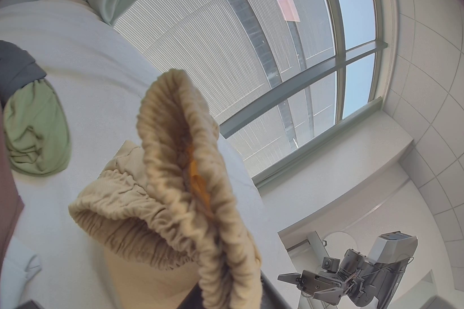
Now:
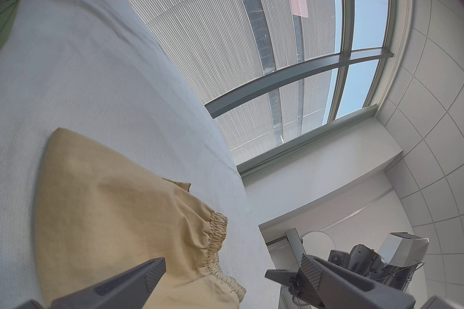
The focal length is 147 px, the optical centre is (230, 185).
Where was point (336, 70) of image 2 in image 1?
[335, 72]
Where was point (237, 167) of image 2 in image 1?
[254, 179]
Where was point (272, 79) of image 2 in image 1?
[279, 91]
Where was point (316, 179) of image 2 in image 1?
[332, 180]
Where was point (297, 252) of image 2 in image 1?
[319, 254]
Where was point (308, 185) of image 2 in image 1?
[324, 187]
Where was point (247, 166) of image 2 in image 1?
[265, 176]
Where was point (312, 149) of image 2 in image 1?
[324, 151]
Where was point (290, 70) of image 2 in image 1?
[294, 79]
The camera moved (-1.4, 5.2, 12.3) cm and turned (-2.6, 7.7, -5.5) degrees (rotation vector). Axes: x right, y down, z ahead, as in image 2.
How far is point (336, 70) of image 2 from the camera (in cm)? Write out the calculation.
Same point in image 1: (335, 72)
Lens distortion: too large to triangulate
Depth ≈ 117.9 cm
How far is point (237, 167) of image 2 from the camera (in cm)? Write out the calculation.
Same point in image 1: (254, 179)
Lens distortion: small
Corrected for the turn = (254, 179) rotated by (2.6, -7.7, 5.5) degrees = (235, 174)
Parallax in y = 174 - 167 = 7 px, too small to triangulate
Depth ≈ 199.9 cm
